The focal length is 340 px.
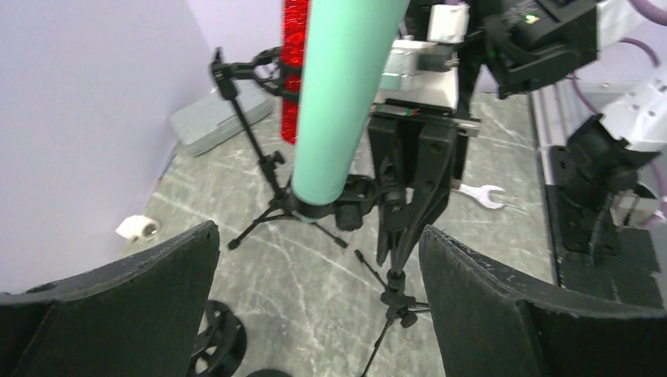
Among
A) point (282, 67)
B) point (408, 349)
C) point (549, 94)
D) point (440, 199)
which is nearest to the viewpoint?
point (440, 199)

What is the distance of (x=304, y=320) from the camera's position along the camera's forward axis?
0.491 m

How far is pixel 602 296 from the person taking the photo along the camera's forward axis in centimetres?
44.8

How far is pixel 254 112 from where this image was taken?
0.726 meters

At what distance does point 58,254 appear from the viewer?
20.31 inches

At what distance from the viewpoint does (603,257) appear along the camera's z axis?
1.559 ft

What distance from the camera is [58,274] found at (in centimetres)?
51.7

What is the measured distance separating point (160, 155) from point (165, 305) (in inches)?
27.37

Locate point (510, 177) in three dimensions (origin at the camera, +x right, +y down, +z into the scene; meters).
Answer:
(0.304, -0.022, 0.576)

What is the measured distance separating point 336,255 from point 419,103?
0.356 metres

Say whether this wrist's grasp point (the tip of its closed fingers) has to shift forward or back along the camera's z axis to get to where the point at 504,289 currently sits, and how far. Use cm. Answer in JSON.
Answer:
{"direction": "back", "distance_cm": 7.0}

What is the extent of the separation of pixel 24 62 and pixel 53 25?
0.234ft

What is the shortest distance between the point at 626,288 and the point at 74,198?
0.816m

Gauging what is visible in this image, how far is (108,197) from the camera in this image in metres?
0.596

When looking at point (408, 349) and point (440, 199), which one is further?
point (408, 349)

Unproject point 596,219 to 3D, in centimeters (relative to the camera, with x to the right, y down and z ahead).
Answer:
(38.9, 4.3, 49.5)

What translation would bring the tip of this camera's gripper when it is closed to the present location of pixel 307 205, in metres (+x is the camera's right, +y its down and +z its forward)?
(-0.011, -0.007, 0.081)

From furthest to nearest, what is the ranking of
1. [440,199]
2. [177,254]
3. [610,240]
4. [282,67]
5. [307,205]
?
[610,240]
[282,67]
[440,199]
[307,205]
[177,254]

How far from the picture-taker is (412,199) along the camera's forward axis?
0.256 metres

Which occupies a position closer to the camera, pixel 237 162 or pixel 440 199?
pixel 440 199

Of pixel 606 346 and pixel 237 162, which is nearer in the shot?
pixel 606 346

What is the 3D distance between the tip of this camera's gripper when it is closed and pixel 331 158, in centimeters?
5.6

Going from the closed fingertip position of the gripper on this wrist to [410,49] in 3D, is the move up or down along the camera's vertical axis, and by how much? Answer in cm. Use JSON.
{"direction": "up", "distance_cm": 9.4}

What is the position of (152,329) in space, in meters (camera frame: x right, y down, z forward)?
(-0.051, 0.039, 0.094)

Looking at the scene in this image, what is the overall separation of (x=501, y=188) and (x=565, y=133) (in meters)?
0.177

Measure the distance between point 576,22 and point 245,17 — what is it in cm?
64.4

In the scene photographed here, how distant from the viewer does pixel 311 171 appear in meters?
0.204
